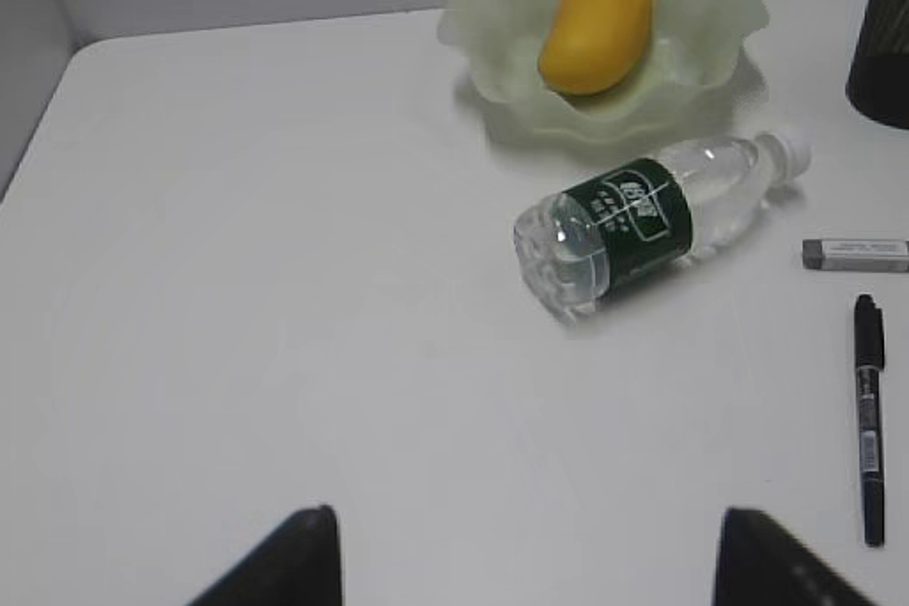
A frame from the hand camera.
Tell me the width of the bottle in the real world.
A) 0.03 m B) 0.05 m
-> B
How far is the yellow mango at x=598, y=41 from the bottle at x=688, y=199?
A) 0.05 m B) 0.07 m C) 0.11 m D) 0.16 m
-> D
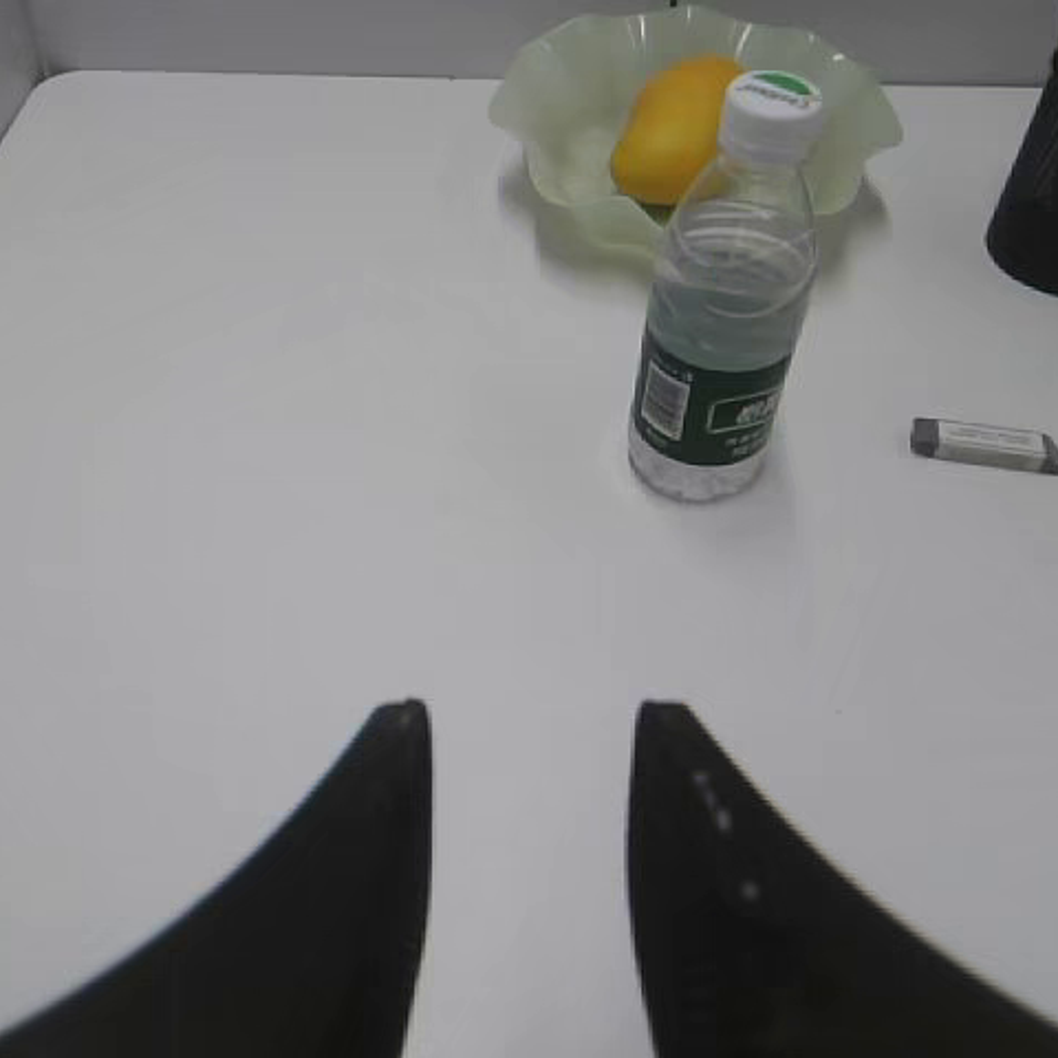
How far is the eraser at x=937, y=439 from the bottle at x=737, y=263?
A) 0.15 m B) 0.08 m
-> A
